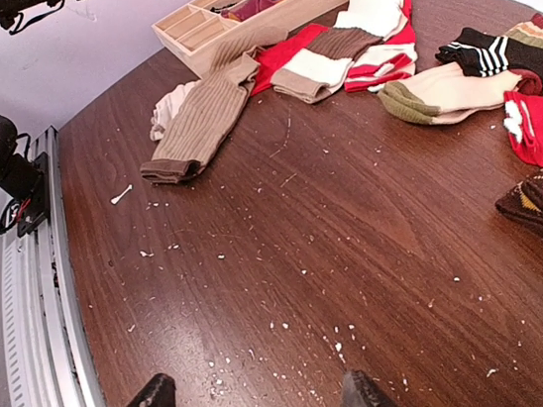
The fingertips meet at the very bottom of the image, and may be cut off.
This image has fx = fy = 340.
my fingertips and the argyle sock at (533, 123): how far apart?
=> About 28.4 cm
